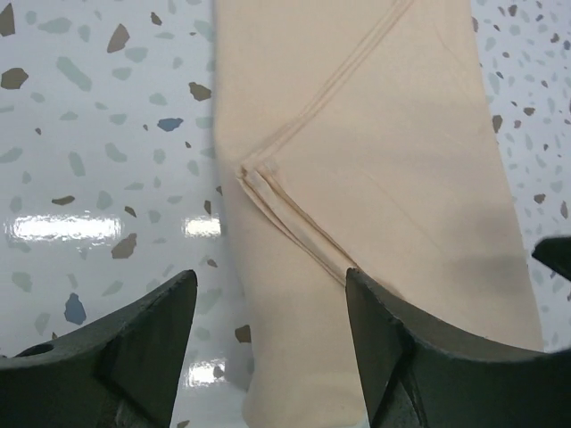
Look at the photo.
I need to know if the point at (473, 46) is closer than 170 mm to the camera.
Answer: No.
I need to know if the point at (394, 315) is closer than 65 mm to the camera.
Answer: No.
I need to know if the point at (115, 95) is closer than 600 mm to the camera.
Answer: Yes.
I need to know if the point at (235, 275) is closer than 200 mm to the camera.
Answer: No.
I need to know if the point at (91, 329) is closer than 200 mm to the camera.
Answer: Yes.
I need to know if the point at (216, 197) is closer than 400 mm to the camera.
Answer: Yes.
